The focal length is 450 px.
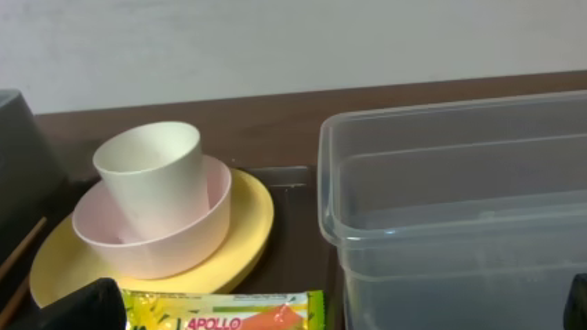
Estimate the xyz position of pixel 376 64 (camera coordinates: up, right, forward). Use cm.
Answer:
(13.5, 11.2, 58.8)

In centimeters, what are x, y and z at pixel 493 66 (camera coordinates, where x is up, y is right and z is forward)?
(13.1, 26.7, 57.1)

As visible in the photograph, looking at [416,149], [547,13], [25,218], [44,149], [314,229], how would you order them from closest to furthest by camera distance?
1. [416,149]
2. [314,229]
3. [25,218]
4. [44,149]
5. [547,13]

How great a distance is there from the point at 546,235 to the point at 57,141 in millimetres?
578

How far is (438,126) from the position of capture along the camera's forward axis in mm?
309

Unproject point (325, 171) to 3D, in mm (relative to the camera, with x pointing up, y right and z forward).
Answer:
(-4, 19, 254)

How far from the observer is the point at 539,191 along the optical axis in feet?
1.120

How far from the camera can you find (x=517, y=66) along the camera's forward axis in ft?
1.859

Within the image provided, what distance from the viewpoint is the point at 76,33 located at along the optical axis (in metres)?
0.613

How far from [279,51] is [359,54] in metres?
0.106

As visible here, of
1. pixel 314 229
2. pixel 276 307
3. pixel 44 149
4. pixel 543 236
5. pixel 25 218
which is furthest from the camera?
pixel 44 149

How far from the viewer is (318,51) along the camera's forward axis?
1.931ft

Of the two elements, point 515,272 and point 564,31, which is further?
point 564,31

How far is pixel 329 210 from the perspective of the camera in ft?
0.737

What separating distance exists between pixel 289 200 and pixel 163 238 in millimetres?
126

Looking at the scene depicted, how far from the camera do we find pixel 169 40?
603 mm

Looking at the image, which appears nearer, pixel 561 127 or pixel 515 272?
pixel 515 272

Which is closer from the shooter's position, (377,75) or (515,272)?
(515,272)

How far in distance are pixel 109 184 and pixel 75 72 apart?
1.279 ft

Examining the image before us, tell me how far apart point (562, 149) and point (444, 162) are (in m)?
0.089

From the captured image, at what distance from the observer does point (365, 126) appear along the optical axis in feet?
1.007

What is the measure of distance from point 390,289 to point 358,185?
117 millimetres

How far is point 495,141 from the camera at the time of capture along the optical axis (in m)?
0.315
